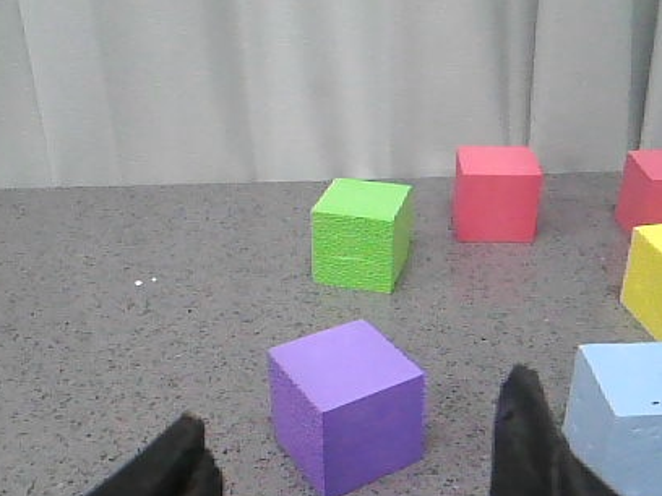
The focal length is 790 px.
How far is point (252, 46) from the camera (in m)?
0.69
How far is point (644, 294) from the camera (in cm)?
53.3
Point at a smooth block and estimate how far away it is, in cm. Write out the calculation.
Position in the image: (362, 219)
Opposite edges: (355, 287), (366, 182)
Span in pixels = sqrt((366 - 355)**2 + (287 - 182)**2) = 106 px
Physical span ~ 7.9 cm
Distance from the camera = focal length * physical span / span in pixels = 790 * 7.9 / 106 = 58.9 cm
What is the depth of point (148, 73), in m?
0.69
